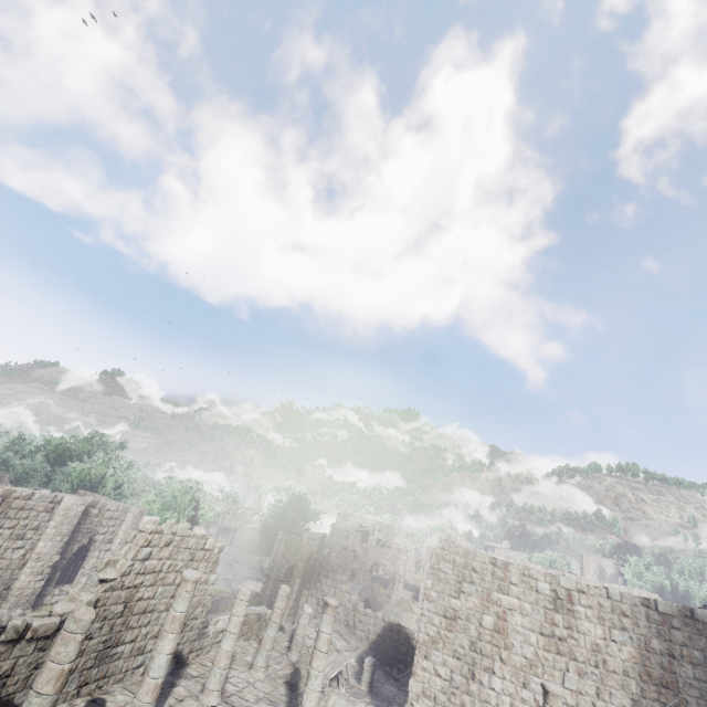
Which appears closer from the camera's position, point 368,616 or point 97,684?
point 97,684

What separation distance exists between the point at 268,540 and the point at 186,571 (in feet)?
239

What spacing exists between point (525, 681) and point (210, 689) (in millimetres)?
10823

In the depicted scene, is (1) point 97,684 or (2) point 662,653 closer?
(1) point 97,684

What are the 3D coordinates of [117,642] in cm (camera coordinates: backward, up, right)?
(-1146, -937, -765)

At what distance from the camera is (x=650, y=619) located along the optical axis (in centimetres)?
1220

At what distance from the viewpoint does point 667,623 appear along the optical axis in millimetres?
12023

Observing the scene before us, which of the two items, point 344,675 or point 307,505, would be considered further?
point 307,505

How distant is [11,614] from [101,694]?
14.2 feet

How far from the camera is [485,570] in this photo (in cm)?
1404

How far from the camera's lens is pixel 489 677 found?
41.0 ft

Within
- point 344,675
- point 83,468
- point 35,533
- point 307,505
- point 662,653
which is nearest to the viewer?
point 662,653

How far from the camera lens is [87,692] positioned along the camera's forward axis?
10664 mm

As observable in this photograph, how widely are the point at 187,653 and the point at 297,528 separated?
61.8m

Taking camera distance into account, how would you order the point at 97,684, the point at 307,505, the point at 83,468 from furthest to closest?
the point at 307,505
the point at 83,468
the point at 97,684

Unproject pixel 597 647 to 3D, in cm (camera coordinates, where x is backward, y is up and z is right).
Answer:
(-1220, -1016, 841)

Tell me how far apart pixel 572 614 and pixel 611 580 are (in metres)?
80.8

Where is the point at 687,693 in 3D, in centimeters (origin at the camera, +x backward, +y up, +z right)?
(-1113, -1070, 1052)

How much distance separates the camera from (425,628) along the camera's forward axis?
44.0 ft

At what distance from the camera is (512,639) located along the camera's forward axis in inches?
506

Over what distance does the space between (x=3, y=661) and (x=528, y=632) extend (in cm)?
1569

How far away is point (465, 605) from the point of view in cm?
1366

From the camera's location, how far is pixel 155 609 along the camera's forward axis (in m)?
12.7
